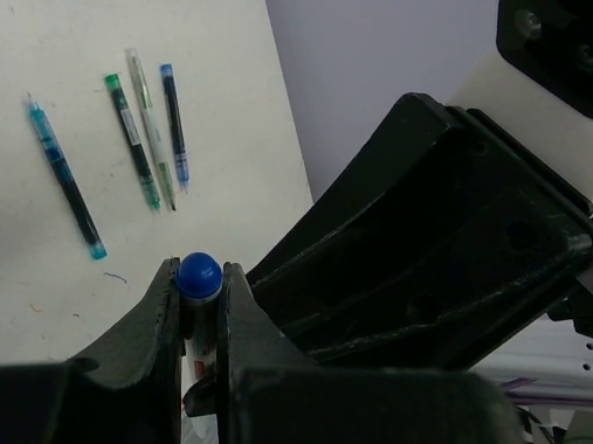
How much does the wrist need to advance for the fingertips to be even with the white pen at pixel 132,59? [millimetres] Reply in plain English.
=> Along where the gripper points, the separation between its tips and the white pen at pixel 132,59 is 266 millimeters.
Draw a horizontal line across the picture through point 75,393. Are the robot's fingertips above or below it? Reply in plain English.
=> The robot's fingertips appear above point 75,393 in the picture.
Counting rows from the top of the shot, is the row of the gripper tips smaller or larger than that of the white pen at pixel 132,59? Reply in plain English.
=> The row number is larger for the gripper tips.
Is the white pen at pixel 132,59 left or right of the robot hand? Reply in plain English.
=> The white pen at pixel 132,59 lies to the gripper's left.
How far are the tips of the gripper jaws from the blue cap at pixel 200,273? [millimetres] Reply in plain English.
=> The gap from the gripper tips to the blue cap at pixel 200,273 is around 37 millimeters.
